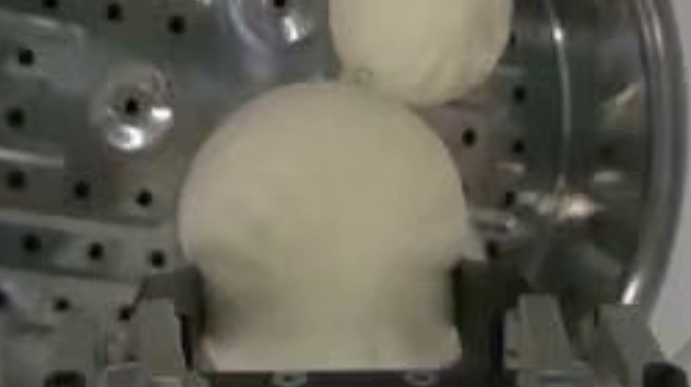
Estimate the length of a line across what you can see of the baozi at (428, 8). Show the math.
Actual size ≈ 7.0 cm
Edges: (330, 8), (512, 8)
Size in the image = 512 − 330 = 182 px
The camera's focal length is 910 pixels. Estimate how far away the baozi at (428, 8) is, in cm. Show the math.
Depth = focal length × actual size ÷ size in the image = 910 × 7.0 ÷ 182 = 35.0 cm
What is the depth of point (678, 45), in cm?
34.0
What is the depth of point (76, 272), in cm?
35.3
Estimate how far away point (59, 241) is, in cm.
35.1
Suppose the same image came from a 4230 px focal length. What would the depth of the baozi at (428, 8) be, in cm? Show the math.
Depth = focal length × actual size ÷ size in the image = 4230 × 7.0 ÷ 182 = 162.7 cm
